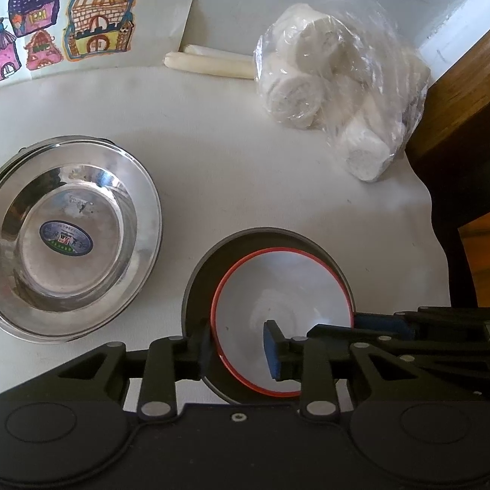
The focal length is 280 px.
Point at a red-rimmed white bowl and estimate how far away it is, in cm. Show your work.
Location: (287, 286)
Opposite edges: (231, 373), (319, 259)
Apparent span = sqrt((319 - 231)^2 + (373 - 259)^2) = 144 px
Physical span: about 8.7 cm
Distance = focal length * physical span / apparent span = 280 * 8.7 / 144 = 16.9 cm
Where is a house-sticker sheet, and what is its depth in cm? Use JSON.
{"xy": [119, 34], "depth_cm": 22.5}
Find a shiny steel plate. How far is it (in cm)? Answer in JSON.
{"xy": [65, 230], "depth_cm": 19.7}
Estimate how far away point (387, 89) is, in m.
0.210
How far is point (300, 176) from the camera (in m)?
0.290
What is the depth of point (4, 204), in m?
0.171
